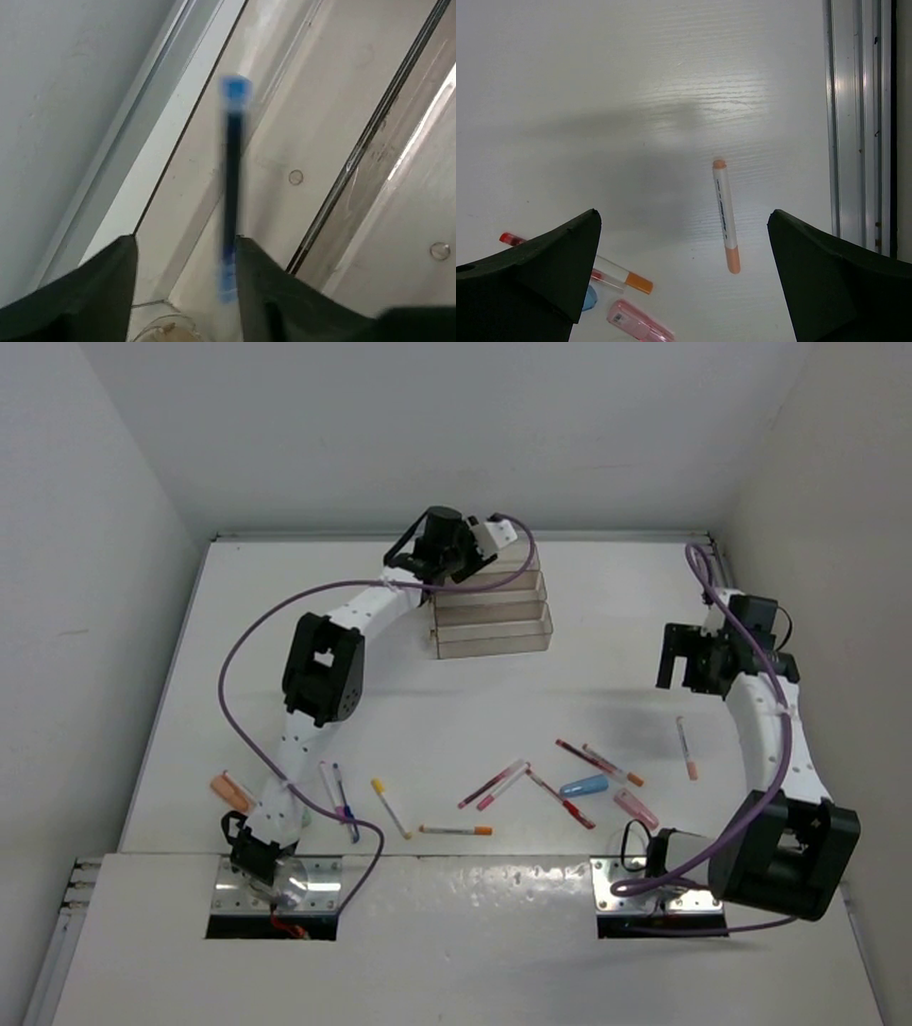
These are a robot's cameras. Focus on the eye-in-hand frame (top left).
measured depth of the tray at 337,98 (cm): 23
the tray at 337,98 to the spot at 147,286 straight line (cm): 16
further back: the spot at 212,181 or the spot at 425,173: spot at 212,181
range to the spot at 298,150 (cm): 23
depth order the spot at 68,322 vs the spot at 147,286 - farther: spot at 147,286
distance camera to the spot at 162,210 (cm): 27
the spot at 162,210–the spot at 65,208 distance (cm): 12
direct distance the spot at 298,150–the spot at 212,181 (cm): 6
